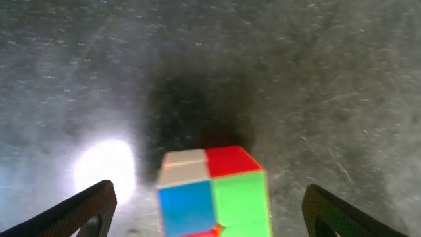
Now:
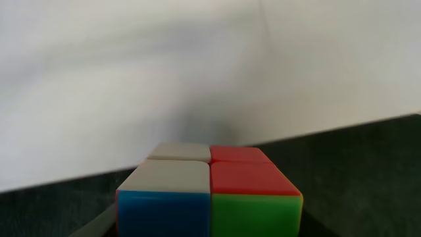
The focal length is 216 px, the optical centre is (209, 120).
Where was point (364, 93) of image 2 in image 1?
out of view
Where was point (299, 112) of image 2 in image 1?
out of view
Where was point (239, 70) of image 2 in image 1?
out of view
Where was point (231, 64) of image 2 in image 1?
out of view
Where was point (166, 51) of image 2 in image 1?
out of view
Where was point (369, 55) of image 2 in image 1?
out of view
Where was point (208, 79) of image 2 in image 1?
out of view
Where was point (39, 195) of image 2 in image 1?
out of view
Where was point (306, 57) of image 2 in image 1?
out of view
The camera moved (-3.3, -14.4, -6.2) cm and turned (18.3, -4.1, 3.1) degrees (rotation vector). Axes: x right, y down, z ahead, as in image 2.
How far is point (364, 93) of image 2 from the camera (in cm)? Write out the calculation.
Same point in image 1: out of view, so can't triangulate
Depth ≈ 16.4 cm
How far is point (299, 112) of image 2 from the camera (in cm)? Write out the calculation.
Same point in image 1: out of view, so can't triangulate
Depth ≈ 15.8 cm
